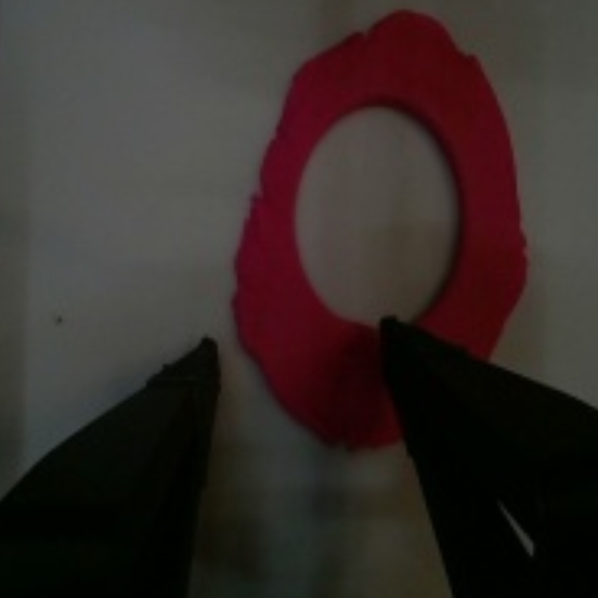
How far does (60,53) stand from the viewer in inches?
5.48

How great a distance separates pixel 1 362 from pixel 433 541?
0.421 feet

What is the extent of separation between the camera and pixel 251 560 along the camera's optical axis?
14.5 cm

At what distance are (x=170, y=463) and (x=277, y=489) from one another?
5.5 cm

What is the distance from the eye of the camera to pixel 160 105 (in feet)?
0.469

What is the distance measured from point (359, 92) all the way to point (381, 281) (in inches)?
1.67

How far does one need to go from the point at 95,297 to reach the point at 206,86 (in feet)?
0.180

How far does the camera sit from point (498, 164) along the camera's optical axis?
6.11 inches

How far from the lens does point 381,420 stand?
14.8 cm

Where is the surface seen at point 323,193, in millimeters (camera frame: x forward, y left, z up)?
(148, -7, 23)

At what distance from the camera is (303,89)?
147mm

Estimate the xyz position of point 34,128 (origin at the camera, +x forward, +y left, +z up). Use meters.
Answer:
(0.138, 0.074, 0.036)

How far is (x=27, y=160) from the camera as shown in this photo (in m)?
0.138

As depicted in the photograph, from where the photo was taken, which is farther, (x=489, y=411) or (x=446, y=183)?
(x=446, y=183)

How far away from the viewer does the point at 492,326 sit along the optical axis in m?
0.153

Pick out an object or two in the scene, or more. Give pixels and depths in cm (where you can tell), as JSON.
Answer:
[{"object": "white cutting board", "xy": [134, 82], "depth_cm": 14.2}, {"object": "red dough ring", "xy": [284, 212]}]
